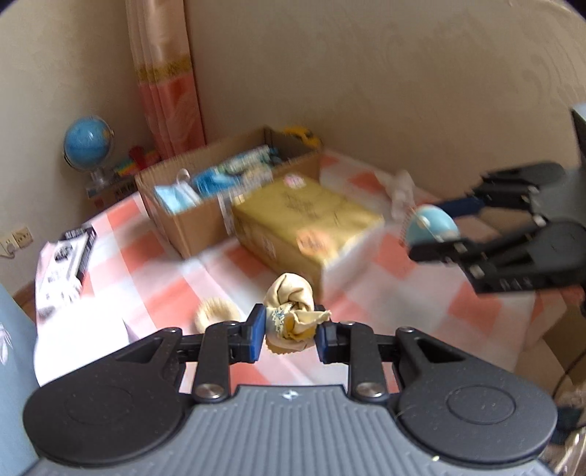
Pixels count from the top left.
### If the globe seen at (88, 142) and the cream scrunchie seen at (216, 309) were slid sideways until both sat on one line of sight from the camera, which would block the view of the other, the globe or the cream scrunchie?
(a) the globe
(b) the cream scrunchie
b

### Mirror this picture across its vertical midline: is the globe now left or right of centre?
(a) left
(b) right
b

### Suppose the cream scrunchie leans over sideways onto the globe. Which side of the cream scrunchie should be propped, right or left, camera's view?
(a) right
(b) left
b

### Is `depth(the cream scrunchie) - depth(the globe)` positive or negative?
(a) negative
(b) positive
a

